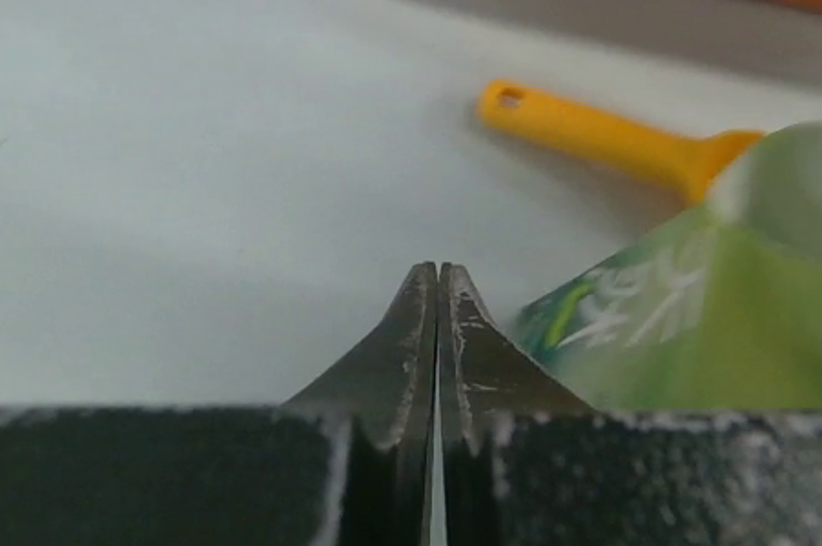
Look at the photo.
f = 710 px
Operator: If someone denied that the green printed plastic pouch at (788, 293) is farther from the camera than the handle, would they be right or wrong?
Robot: Right
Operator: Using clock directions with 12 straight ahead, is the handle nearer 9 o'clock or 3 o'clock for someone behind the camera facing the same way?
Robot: 3 o'clock
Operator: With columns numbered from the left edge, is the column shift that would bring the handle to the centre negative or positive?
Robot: Negative
